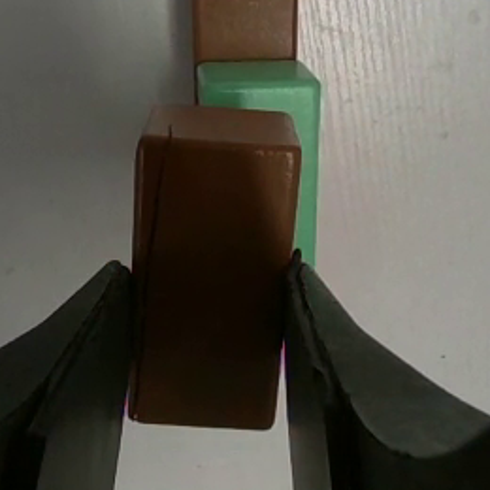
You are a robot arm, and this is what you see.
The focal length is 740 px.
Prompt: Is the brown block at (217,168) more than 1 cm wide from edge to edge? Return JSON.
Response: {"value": true}

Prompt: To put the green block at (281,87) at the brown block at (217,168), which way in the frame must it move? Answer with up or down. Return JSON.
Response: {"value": "down"}

